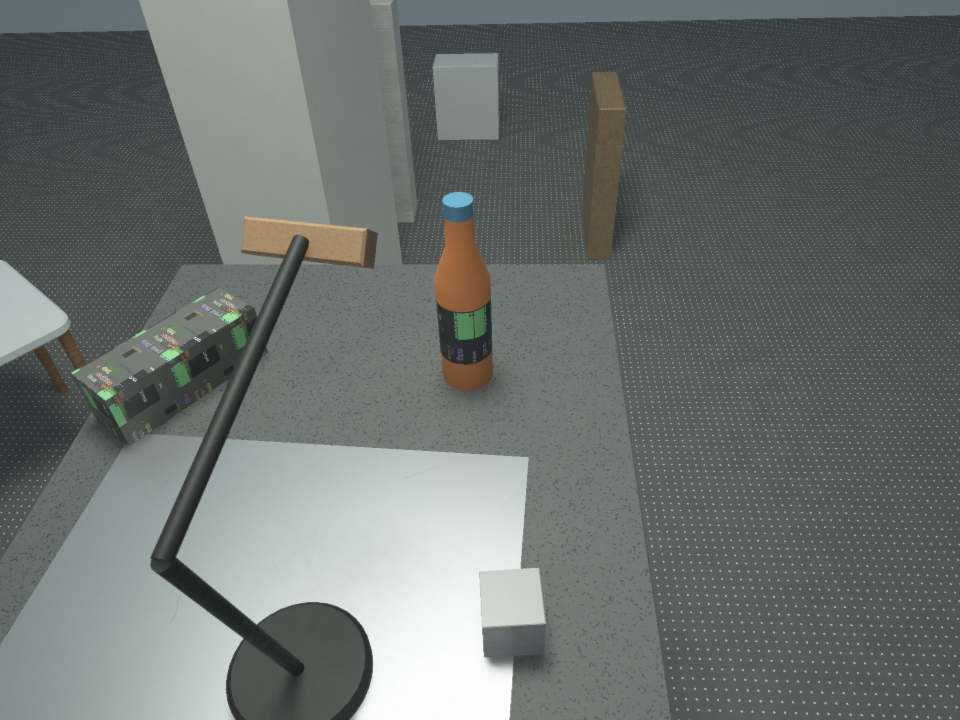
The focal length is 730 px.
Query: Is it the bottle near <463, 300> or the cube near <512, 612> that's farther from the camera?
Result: bottle
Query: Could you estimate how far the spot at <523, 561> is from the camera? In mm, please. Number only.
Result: 671
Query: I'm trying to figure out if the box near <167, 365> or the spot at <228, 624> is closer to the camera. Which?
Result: spot at <228, 624>
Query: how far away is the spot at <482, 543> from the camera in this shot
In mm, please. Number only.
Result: 686
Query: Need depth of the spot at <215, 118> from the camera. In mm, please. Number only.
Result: 1370
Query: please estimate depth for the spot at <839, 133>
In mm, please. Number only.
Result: 3271
